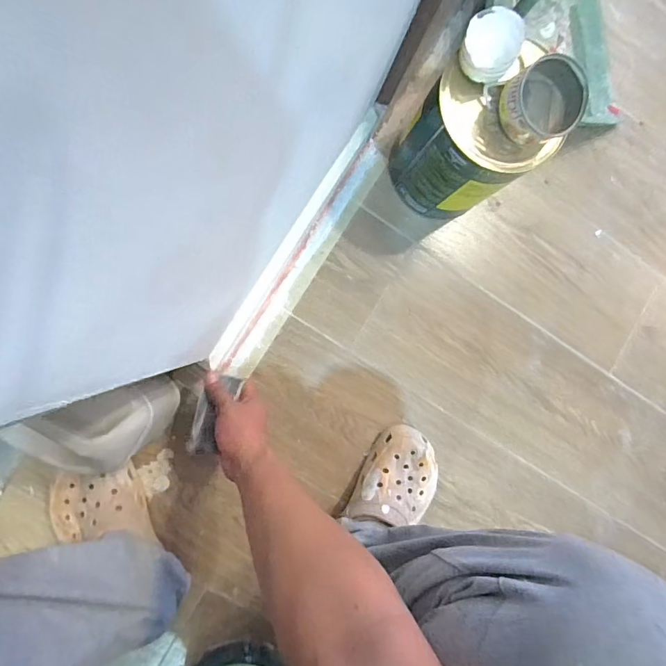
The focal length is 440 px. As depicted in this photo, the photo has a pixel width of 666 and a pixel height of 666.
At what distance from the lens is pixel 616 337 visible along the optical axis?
75.4 centimetres

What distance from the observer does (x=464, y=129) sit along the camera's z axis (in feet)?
1.638

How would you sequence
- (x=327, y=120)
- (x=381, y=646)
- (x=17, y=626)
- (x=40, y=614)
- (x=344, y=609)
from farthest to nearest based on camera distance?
(x=327, y=120) > (x=40, y=614) > (x=17, y=626) > (x=344, y=609) > (x=381, y=646)

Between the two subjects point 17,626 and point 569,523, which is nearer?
point 17,626

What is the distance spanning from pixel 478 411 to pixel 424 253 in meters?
0.270

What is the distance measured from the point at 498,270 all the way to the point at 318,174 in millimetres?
331

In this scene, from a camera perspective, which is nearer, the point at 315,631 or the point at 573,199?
the point at 315,631

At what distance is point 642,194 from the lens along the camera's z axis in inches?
29.45

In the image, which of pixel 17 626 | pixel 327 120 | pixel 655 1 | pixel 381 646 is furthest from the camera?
pixel 655 1

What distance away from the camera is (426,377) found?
70.2 cm

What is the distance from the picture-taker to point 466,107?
0.505 m

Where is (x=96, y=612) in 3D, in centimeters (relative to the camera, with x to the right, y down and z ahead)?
(-24.4, 28.9, 45.3)

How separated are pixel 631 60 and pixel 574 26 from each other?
15.4cm

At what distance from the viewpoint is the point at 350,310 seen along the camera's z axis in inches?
26.72

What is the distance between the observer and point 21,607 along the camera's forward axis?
0.373m

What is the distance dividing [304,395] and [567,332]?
45.0 cm

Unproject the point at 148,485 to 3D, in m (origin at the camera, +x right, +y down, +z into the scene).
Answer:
(-0.265, 0.219, 0.630)

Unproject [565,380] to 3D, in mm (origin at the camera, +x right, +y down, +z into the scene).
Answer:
(386, 79, 727)

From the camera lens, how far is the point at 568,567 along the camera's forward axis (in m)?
0.288

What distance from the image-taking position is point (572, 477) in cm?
73.5

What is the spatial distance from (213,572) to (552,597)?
52.7 centimetres

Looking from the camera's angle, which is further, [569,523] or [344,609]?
[569,523]

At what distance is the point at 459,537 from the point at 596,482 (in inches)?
19.03
